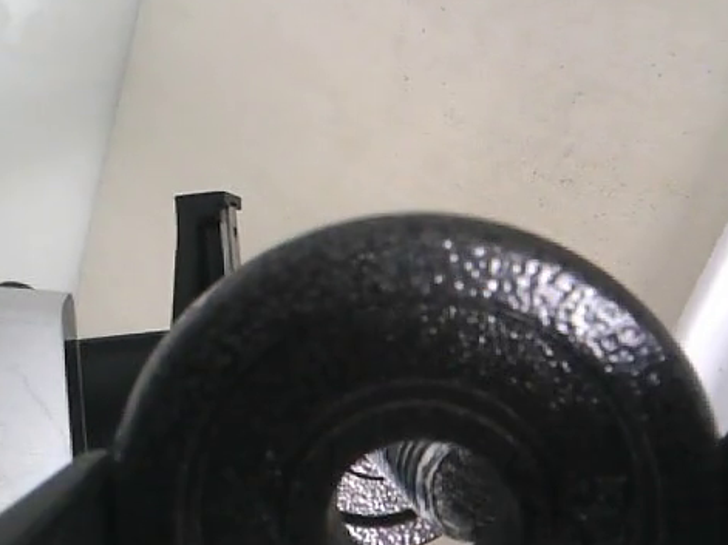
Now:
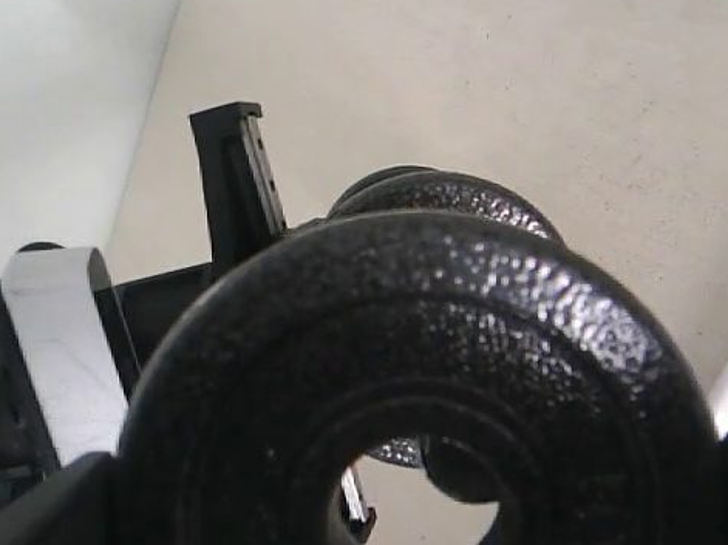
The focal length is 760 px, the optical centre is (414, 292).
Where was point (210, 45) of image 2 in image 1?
[169, 55]
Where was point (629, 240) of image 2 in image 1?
[563, 236]
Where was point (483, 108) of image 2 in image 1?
[421, 107]
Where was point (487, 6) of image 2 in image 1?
[422, 1]
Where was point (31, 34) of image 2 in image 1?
out of view
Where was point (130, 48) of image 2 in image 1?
[91, 63]
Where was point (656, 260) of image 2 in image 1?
[589, 256]
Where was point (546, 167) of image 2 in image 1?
[482, 164]
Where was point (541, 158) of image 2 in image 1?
[478, 155]
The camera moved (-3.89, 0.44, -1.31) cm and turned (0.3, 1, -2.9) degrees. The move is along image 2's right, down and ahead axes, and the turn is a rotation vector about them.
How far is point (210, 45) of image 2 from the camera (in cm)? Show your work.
Match in image 1: (169, 55)
Lens distortion: small
Corrected for the turn = (169, 55) rotated by (-0.3, -1, 2.9) degrees = (167, 46)
Parallax in x = 167 - 210 = -43 px
Pixels from centre = 167 - 414 = -247 px
Depth = (focal length * move right - pixels from centre * move ahead) / parallax = (760 * (-3.89) - (-247) * (-1.31)) / (-43) = (-2956.4 - 323.57) / (-43) = -3279.97 / (-43) = 76.3 cm
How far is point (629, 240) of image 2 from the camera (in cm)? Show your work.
Match in image 1: (563, 236)
Lens distortion: small
Corrected for the turn = (563, 236) rotated by (-0.3, -1, 2.9) degrees = (552, 247)
Parallax in x = 552 - 629 = -77 px
Pixels from centre = 552 - 414 = 138 px
Depth = (focal length * move right - pixels from centre * move ahead) / parallax = (760 * (-3.89) - 138 * (-1.31)) / (-77) = (-2956.4 - (-180.78)) / (-77) = -2775.62 / (-77) = 36.0 cm
